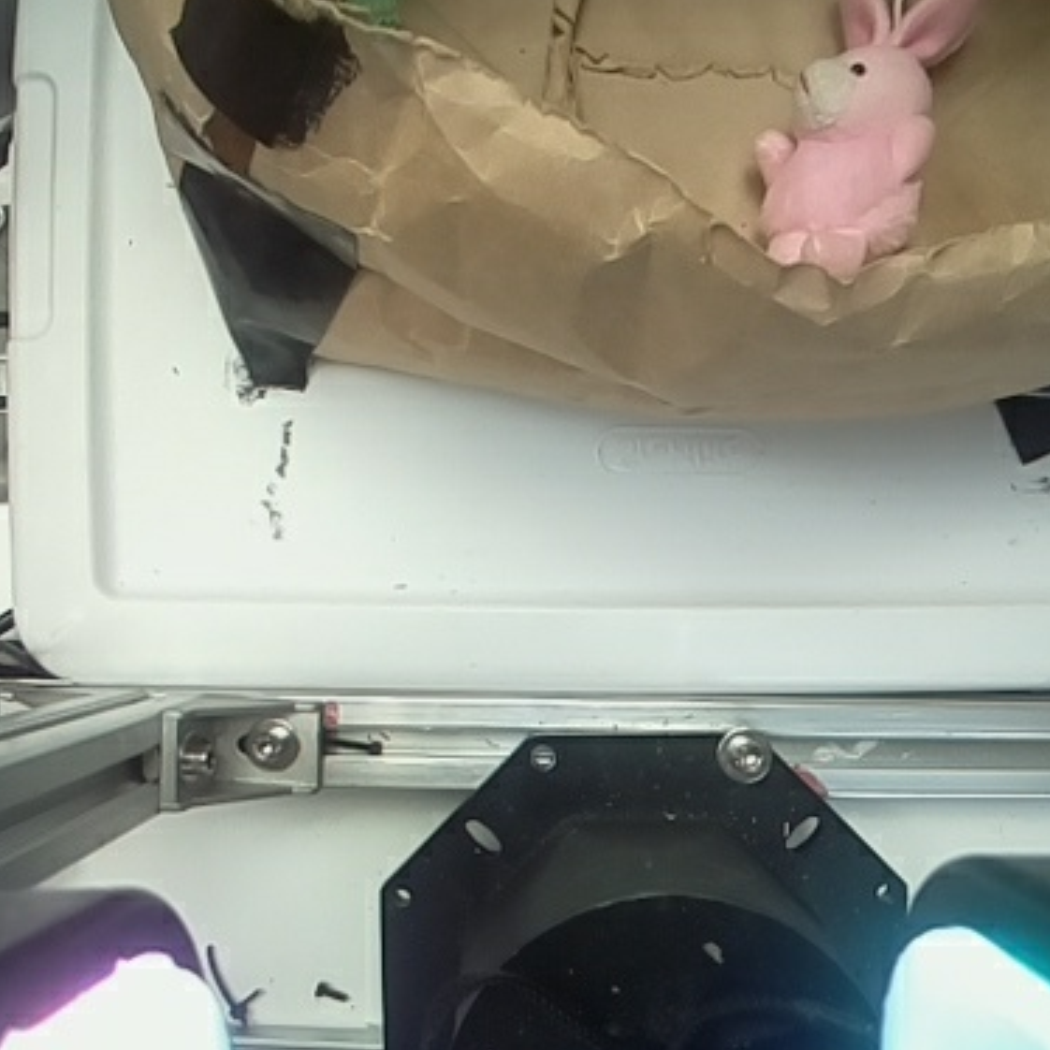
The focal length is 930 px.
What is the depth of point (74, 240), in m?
0.280
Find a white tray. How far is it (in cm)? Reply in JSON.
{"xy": [363, 532], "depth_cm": 27.7}
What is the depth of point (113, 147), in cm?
28.3
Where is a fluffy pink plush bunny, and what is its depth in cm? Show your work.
Pixel: (843, 189)
Edge pixels: (799, 88), (933, 129)
Apparent size = √((933 − 799)² + (129 − 88)²) = 140 px
Actual size ≈ 3.9 cm
Distance = focal length × actual size / apparent size = 930 × 3.9 / 140 = 25.9 cm
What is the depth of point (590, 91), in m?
0.281
